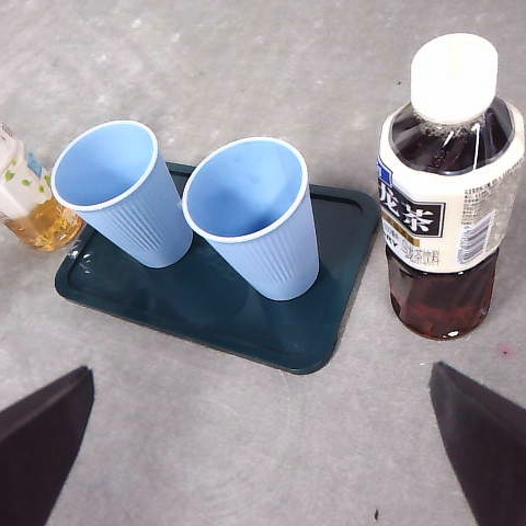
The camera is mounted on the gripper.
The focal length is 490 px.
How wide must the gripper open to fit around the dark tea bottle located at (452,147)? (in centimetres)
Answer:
6.0 centimetres
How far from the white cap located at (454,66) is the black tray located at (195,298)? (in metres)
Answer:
0.274 metres
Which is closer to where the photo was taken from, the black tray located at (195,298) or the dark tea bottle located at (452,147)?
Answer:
the dark tea bottle
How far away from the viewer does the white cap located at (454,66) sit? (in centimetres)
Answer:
18.9 centimetres
